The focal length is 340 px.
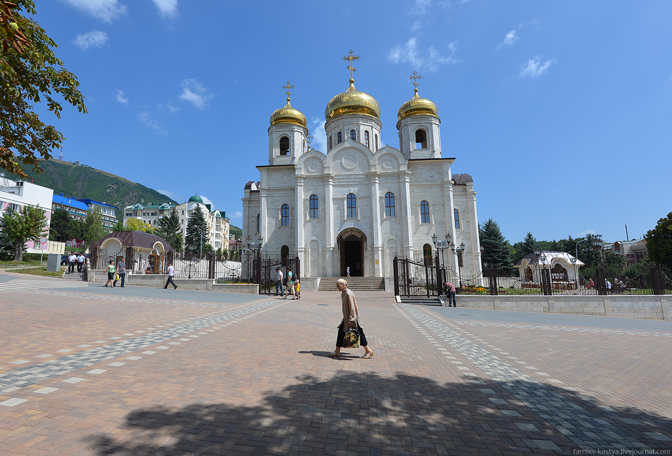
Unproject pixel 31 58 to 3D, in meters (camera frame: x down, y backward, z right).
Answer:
(-2.93, -5.88, -5.27)

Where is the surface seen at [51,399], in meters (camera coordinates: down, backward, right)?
(1.83, -3.62, -3.02)

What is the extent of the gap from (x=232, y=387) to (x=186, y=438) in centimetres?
129

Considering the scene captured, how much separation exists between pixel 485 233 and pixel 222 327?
40.2 m

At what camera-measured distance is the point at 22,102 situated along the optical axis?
646cm

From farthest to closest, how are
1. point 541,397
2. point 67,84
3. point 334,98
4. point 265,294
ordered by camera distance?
1. point 334,98
2. point 265,294
3. point 67,84
4. point 541,397

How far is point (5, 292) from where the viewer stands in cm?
1282

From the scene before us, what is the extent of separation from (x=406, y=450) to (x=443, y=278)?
17366 millimetres

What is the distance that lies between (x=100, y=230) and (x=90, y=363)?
69623 millimetres

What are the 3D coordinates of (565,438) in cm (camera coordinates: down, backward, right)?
(202, -326, 220)

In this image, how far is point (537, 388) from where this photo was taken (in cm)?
478

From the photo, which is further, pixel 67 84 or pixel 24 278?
pixel 24 278

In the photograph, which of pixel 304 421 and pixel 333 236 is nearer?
pixel 304 421

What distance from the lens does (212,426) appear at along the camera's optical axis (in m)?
3.22

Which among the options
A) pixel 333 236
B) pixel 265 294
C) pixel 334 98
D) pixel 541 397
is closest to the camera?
pixel 541 397

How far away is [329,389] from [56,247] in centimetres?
6141

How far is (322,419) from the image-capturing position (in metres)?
3.50

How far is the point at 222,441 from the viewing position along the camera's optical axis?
2.96 m

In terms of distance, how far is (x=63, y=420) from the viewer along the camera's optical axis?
10.5 feet

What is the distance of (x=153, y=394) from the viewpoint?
3914 millimetres

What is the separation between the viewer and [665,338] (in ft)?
30.5

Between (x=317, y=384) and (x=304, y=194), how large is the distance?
87.6 feet
